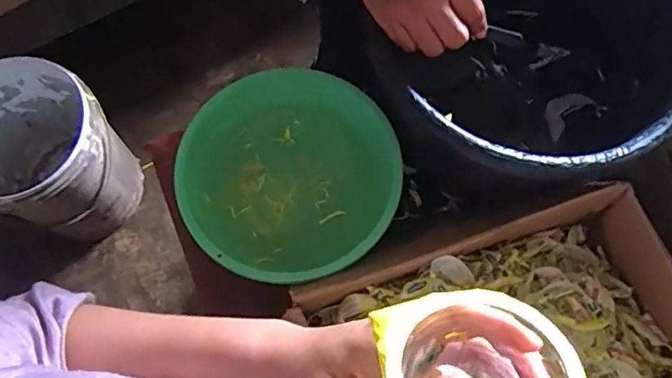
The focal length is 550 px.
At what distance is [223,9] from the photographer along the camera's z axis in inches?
58.85

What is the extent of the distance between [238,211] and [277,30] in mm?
1060

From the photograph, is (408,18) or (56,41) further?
(56,41)

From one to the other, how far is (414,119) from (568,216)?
0.757ft

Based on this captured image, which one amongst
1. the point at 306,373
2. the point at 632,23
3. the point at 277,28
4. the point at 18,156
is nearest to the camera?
the point at 306,373

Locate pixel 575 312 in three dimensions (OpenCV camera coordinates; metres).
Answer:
(0.222, 0.115, 0.516)

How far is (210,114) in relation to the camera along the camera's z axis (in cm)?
59.9

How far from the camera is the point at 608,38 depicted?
0.570 metres

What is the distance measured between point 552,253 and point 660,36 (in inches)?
9.16

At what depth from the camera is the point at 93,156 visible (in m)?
1.056

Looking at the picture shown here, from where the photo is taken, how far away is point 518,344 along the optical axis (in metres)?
0.238

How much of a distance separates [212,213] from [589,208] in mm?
398

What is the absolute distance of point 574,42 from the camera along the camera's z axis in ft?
1.941

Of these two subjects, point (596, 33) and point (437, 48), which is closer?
point (437, 48)

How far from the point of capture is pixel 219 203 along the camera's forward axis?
2.026ft

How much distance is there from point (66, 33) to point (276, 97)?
965 mm

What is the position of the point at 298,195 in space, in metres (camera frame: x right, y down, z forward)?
(-0.044, 0.007, 0.633)

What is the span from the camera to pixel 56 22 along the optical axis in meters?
1.312

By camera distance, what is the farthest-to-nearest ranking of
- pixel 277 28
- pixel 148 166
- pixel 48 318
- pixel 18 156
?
pixel 277 28 → pixel 148 166 → pixel 18 156 → pixel 48 318

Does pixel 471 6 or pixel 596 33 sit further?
pixel 596 33

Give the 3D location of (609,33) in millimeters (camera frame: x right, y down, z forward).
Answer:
(276, -157, 566)

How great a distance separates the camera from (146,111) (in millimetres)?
1580

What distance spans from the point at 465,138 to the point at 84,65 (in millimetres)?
1279
